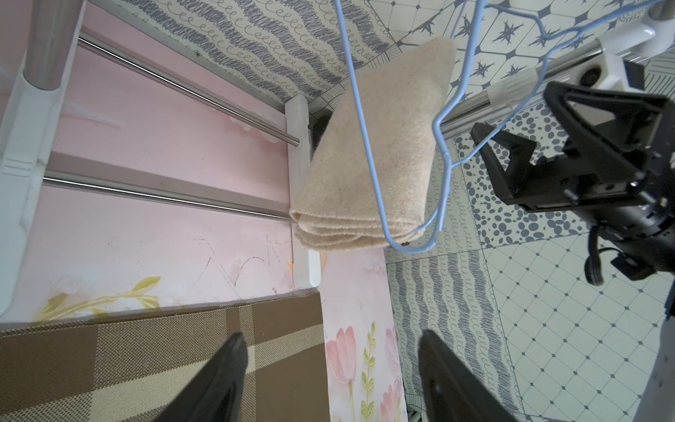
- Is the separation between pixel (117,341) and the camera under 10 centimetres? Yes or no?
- No.
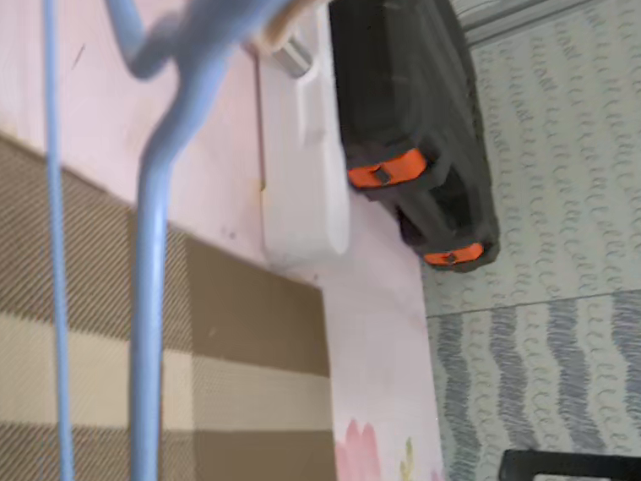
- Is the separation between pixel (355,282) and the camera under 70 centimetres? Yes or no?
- Yes.
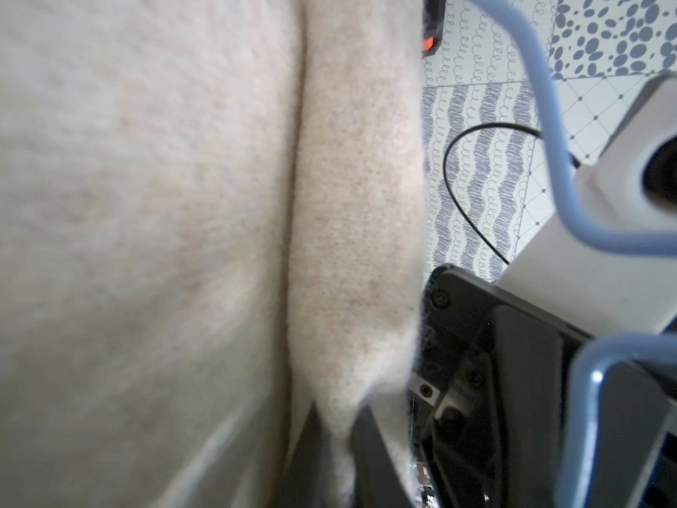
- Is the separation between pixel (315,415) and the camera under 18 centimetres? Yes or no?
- Yes.
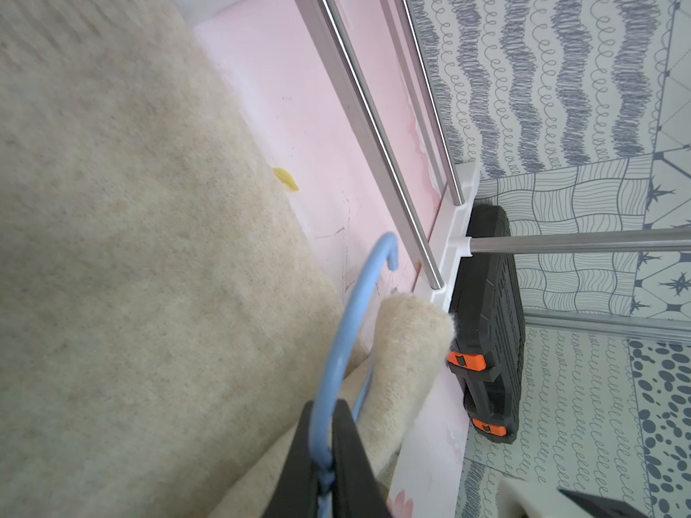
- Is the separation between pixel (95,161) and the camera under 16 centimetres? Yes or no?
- Yes.
